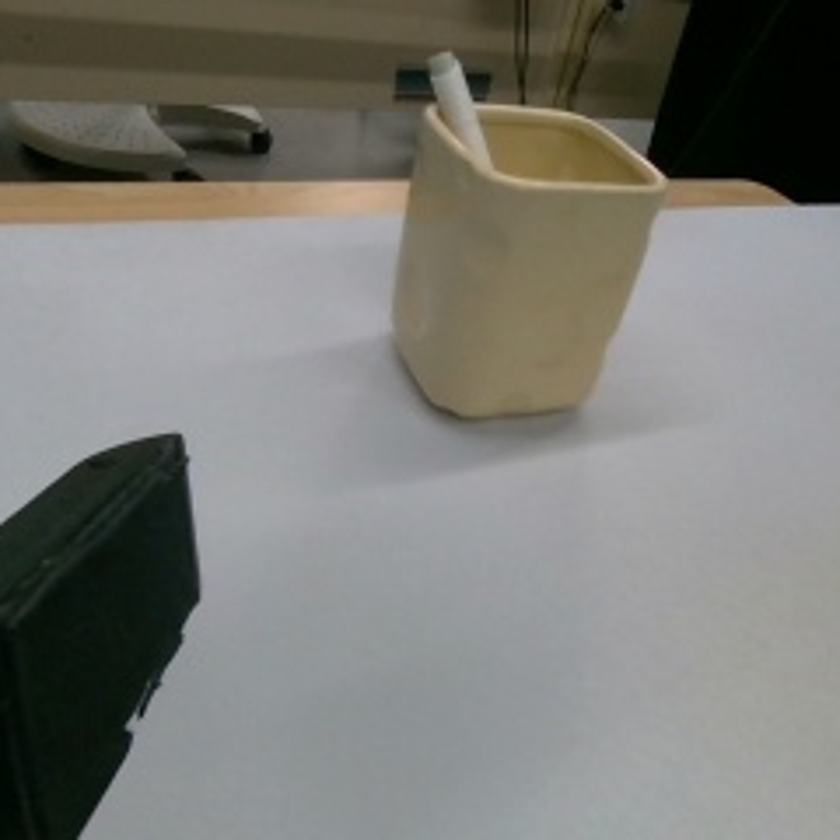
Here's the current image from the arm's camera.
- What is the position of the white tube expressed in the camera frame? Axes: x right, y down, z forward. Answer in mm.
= 0, -132, 293
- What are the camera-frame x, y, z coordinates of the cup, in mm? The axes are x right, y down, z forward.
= 29, -69, 263
